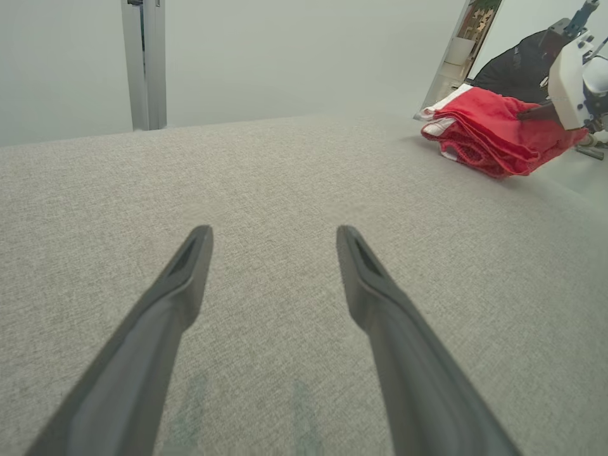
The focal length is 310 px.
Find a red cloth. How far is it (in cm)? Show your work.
Position in the image: (502, 146)
Endpoints: (441, 108), (553, 157)
Apparent size = √((553 − 441)² + (157 − 108)²) = 122 px
True size ≈ 14.9 cm
Distance = focal length × true size / apparent size = 310 × 14.9 / 122 = 37.9 cm
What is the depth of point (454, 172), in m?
0.394
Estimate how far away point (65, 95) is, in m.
0.534
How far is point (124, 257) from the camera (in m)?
0.186
